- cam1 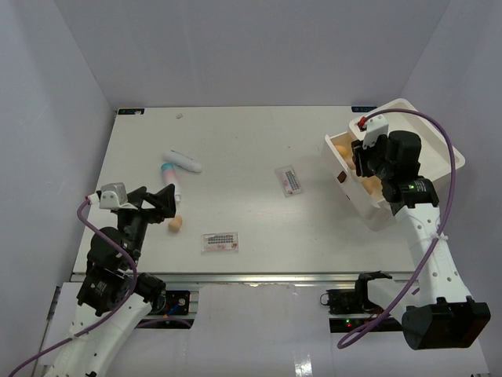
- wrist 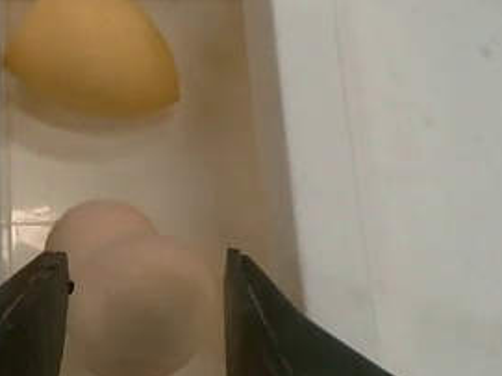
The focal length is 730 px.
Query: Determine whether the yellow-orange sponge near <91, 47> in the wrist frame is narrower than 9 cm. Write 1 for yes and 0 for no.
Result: 1
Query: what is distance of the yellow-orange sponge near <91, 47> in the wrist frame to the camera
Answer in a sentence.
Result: Measured from the camera, the yellow-orange sponge near <91, 47> in the wrist frame is 21 cm away.
